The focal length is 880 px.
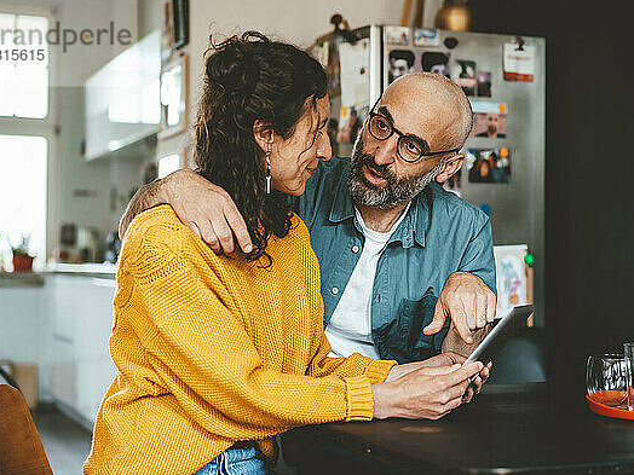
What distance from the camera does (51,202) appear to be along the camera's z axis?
5913 millimetres

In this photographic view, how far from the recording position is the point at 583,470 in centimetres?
113

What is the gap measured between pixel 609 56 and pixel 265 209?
2.23m

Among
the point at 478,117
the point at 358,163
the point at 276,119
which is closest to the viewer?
the point at 276,119

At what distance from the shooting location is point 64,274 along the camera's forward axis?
5209 mm

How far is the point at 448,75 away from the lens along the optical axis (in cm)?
328

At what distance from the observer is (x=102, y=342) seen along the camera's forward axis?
4391mm

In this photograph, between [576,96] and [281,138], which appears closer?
[281,138]

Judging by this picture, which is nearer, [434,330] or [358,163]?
[434,330]

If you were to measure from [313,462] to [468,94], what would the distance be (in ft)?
6.73

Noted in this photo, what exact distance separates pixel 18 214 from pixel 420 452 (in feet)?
16.3

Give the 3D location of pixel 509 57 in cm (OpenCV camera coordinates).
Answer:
(73, -69, 337)

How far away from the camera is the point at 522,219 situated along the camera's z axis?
3386mm

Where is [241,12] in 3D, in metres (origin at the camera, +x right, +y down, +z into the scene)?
(-0.33, -0.97, 3.83)

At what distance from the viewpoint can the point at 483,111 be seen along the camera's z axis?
330cm

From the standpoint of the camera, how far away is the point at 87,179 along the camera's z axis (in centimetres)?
605

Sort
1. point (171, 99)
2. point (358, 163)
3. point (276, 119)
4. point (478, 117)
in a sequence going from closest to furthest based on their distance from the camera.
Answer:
point (276, 119)
point (358, 163)
point (478, 117)
point (171, 99)

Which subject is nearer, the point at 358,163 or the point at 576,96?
the point at 358,163

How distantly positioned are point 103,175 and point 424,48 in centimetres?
341

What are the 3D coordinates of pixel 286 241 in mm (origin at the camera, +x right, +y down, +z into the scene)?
(-59, 7, 1694)

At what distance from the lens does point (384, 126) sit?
2006 millimetres

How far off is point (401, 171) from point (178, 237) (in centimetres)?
73

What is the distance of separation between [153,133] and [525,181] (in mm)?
2233
